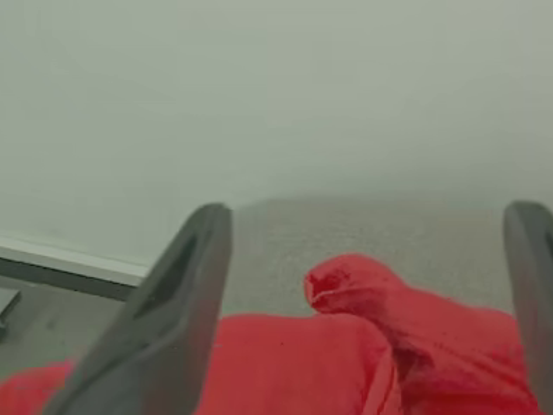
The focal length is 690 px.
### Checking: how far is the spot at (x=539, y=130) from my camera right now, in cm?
50.9 centimetres

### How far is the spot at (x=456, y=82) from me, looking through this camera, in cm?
51.3 centimetres

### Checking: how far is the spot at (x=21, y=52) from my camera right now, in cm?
68.3 centimetres

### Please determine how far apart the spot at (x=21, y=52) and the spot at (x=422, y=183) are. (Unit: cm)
40.2 centimetres

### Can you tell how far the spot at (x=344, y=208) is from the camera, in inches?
18.1 inches

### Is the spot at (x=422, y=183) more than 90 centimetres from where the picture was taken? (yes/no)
No

